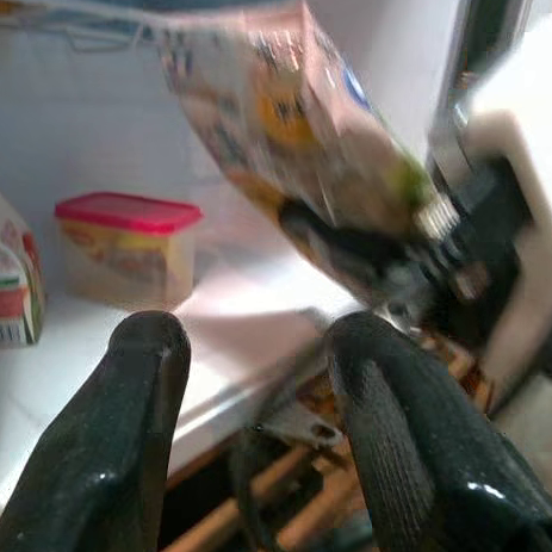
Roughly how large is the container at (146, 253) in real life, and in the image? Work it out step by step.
Physical size ~ 9.1 cm
Edges: (62, 243), (194, 260)
Size in the image = sqrt((194 - 62)**2 + (260 - 243)**2) = 133 px
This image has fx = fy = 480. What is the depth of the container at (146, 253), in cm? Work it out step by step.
Distance = focal length * physical size / size in the image = 480 * 9.1 / 133 = 32.8 cm
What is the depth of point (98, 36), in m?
0.381
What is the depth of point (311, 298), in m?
0.373
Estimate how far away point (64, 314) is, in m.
0.314
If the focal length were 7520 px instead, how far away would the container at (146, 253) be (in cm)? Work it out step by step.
Distance = focal length * physical size / size in the image = 7520 * 9.1 / 133 = 514.5 cm
